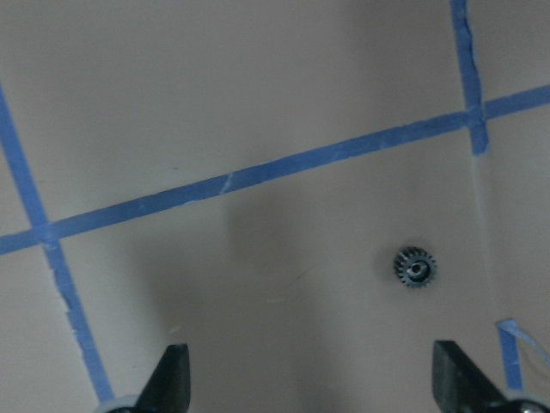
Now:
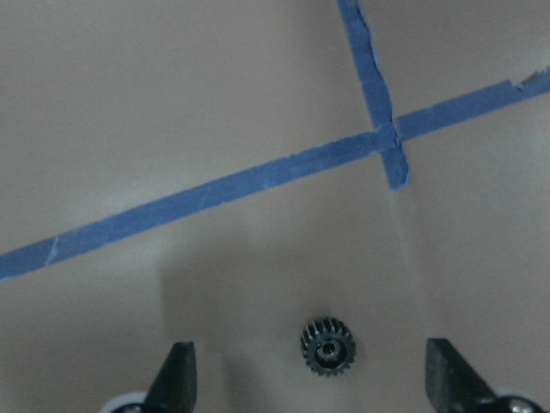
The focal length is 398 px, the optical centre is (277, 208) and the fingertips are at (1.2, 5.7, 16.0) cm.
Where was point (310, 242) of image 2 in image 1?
[409, 190]
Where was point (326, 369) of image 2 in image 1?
[413, 282]
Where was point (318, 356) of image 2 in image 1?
[408, 273]
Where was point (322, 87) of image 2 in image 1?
[431, 76]
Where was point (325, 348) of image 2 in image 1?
[414, 268]
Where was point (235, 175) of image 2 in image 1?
[361, 138]
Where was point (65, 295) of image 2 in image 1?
[232, 216]
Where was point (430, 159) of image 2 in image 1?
[506, 135]
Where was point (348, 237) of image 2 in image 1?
[437, 189]
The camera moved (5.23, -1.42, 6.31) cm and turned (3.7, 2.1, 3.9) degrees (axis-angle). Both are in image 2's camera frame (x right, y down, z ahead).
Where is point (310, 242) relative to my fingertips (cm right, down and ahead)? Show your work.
Same point in image 1: (409, 190)
Lens distortion: small
Corrected for the turn = (409, 190) rotated by (-3.7, -2.1, -3.9) degrees = (392, 207)
Shift in x = 392 - 310 = 82 px
Pixels from centre = 392 - 277 = 115 px
Depth = (focal length * move right - pixels from centre * move ahead) / shift = (398 * 5.23 - 115 * 6.31) / 82 = (2081.54 - 725.65) / 82 = 1355.89 / 82 = 16.5 cm
Right of the camera = (x - centre x) * depth / focal length = (310 - 277) * 16.5 / 398 = 1.4 cm
Down from the camera = (y - centre y) * depth / focal length = (242 - 208) * 16.5 / 398 = 1.4 cm
Offset = (right, down, depth) - fingertips = (1.4, 1.4, 16.5) - (1.2, 5.7, 16.0) = (0.2, -4.3, 0.5) cm
Would closing now pinch that exact spot? no
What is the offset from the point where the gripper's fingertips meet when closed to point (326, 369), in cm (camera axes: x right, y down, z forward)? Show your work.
Same point in image 1: (413, 282)
Lens distortion: small
Corrected for the turn = (413, 282) rotated by (-3.7, -2.1, -3.9) degrees = (404, 299)
Shift in x = 404 - 326 = 78 px
Pixels from centre = 404 - 277 = 127 px
Depth = (focal length * move right - pixels from centre * move ahead) / shift = (398 * 5.23 - 127 * 6.31) / 78 = (2081.54 - 801.37) / 78 = 1280.17 / 78 = 16.4 cm
Right of the camera = (x - centre x) * depth / focal length = (326 - 277) * 16.4 / 398 = 2.0 cm
Down from the camera = (y - centre y) * depth / focal length = (369 - 208) * 16.4 / 398 = 6.6 cm
Offset = (right, down, depth) - fingertips = (2.0, 6.6, 16.4) - (1.2, 5.7, 16.0) = (0.8, 0.9, 0.4) cm
Would closing now pinch that exact spot? yes
